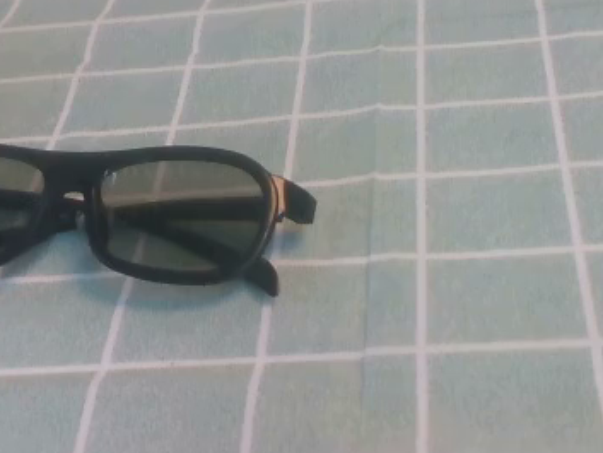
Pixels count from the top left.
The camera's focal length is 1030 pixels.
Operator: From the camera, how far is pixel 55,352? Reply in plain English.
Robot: 34.8 cm or so.
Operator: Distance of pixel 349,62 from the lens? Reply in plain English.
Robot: Roughly 45.9 cm.
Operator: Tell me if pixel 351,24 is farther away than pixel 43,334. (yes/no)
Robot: yes
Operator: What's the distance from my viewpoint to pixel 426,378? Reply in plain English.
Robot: Close to 31.4 cm.
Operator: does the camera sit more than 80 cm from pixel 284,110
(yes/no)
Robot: no
